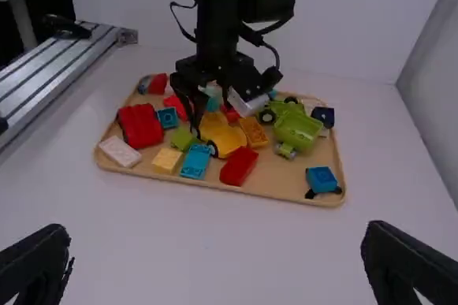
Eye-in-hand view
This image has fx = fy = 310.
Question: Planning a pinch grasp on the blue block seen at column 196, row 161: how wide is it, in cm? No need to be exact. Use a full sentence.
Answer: The true width of the blue block seen at column 196, row 161 is 4 cm.

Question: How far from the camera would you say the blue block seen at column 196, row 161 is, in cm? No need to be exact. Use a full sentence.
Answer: The distance from the camera to the blue block seen at column 196, row 161 is 45 cm.

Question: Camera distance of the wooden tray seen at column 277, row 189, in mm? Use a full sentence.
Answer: The wooden tray seen at column 277, row 189 appears at a camera distance of 448 mm.

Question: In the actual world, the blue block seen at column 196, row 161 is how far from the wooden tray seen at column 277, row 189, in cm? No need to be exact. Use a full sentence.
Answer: The straight-line distance between the blue block seen at column 196, row 161 and the wooden tray seen at column 277, row 189 is 12 cm.

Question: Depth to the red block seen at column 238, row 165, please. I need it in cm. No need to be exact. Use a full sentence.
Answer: Measured from the camera, the red block seen at column 238, row 165 is 45 cm away.

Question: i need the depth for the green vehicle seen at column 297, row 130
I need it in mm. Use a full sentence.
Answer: Looking through the camera, the green vehicle seen at column 297, row 130 is about 497 mm away.

